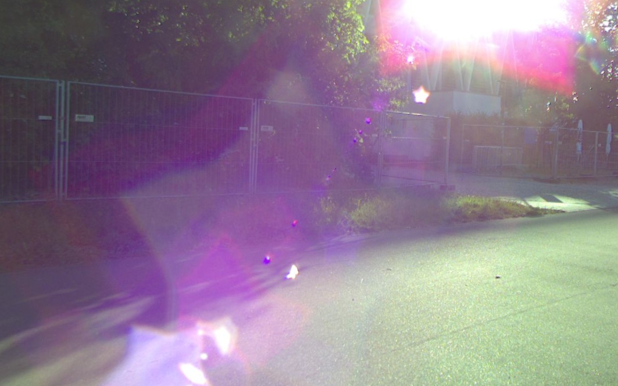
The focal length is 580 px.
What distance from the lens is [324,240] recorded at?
7.53 meters

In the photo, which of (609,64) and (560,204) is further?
(609,64)

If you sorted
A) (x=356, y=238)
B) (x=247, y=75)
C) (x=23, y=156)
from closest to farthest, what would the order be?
1. (x=356, y=238)
2. (x=23, y=156)
3. (x=247, y=75)

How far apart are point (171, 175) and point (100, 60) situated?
285 centimetres

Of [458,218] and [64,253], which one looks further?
[458,218]

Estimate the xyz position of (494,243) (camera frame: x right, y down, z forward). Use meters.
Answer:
(2.51, 0.65, 7.73)

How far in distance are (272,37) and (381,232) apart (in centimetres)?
486

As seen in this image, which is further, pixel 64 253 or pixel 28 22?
pixel 28 22

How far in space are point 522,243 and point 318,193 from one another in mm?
4454

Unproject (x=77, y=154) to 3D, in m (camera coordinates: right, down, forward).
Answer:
(-4.07, -0.66, 10.35)

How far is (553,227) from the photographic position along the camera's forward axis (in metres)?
9.28

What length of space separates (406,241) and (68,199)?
18.3 ft

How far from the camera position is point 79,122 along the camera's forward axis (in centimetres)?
1069

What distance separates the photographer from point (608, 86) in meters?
49.6

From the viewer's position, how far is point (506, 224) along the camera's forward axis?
30.8 feet

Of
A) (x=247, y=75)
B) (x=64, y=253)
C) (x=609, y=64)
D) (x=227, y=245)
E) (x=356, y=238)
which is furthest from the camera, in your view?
(x=609, y=64)

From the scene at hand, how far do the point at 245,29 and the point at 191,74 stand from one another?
2.08m

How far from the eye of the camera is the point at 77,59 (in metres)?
11.0

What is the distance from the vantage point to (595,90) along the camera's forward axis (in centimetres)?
5262

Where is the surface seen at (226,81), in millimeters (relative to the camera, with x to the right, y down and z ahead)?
(-1833, -2406, 12905)

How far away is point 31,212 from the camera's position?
819 cm

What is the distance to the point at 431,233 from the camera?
328 inches

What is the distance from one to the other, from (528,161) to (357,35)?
1951 centimetres
